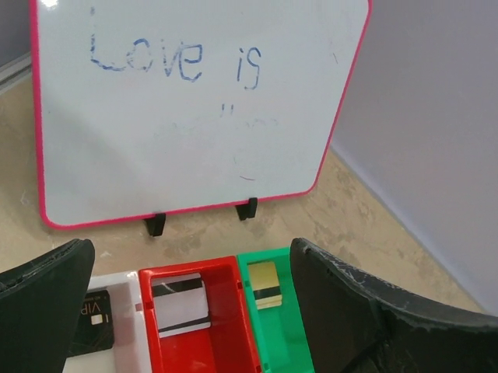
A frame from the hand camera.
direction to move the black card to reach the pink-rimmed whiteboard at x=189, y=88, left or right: right
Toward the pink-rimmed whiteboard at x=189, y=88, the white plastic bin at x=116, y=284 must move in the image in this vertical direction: up.
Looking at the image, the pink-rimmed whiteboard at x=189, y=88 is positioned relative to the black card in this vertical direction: up.
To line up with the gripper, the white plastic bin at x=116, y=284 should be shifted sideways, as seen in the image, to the right.
